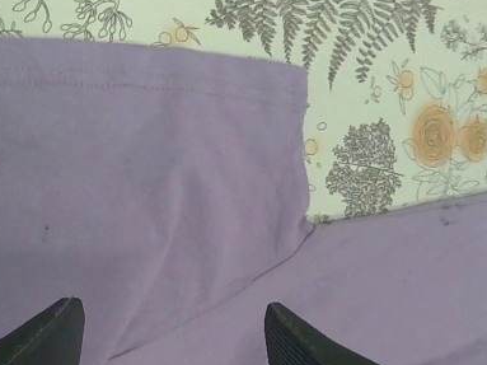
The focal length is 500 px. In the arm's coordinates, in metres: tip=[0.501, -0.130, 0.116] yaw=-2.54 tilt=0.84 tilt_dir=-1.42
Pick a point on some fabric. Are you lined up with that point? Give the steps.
Fabric: pixel (466, 294)
Where the gripper would land if lowered vertically: (82, 262)
Offset right in the picture ≈ 0.272 m
Offset up in the picture ≈ -0.041 m
Picture right, in the arm's axes = (cos(yaw), sin(yaw)) = (cos(-2.54), sin(-2.54)) = (-0.824, -0.566)
Picture up, in the arm's axes = (-sin(yaw), cos(yaw)) = (0.566, -0.824)
Move = offset right × picture right + offset up × picture up = 0.272 × (-0.824, -0.566) + (-0.041) × (0.566, -0.824) = (-0.247, -0.120) m
Target = tip + move = (0.501, -0.130) + (-0.247, -0.120) = (0.254, -0.250) m
Length of the move = √((-0.247)² + (-0.120)²) = 0.275 m
Lined up (within 0.02 m)? 0.275 ≥ 0.02, so no
